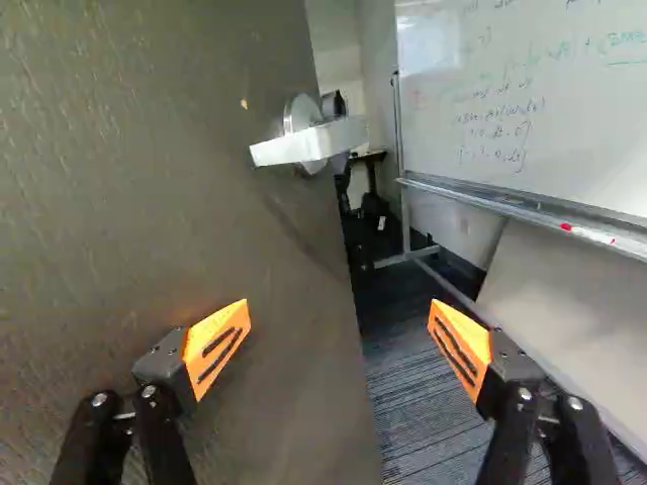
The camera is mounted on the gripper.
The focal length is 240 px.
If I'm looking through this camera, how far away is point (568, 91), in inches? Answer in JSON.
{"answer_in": 23.2}

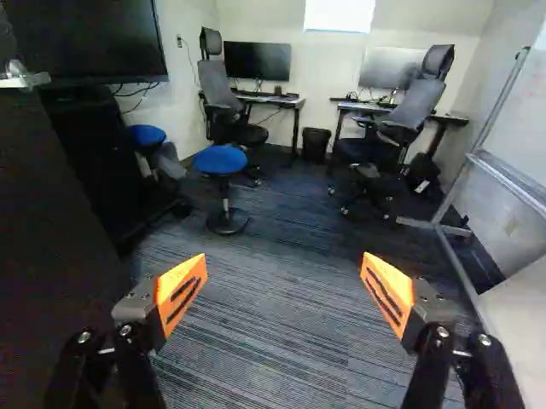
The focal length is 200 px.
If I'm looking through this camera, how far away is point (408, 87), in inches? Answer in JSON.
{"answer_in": 86.5}

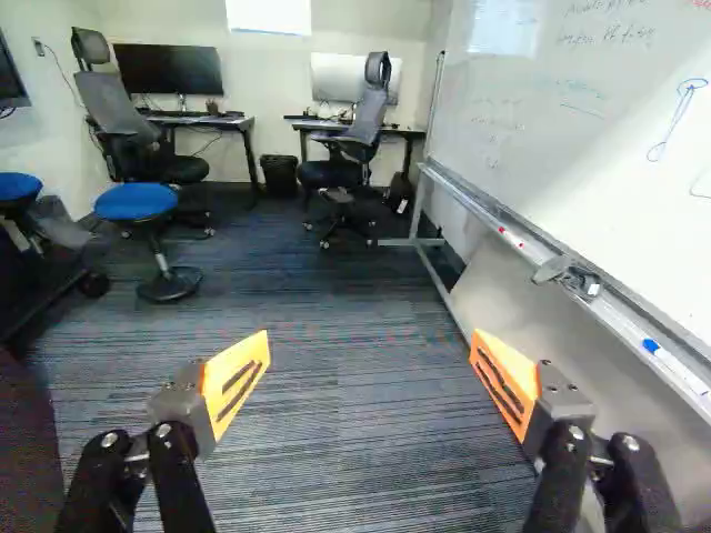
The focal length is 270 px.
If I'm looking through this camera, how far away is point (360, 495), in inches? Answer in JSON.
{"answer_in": 32.9}

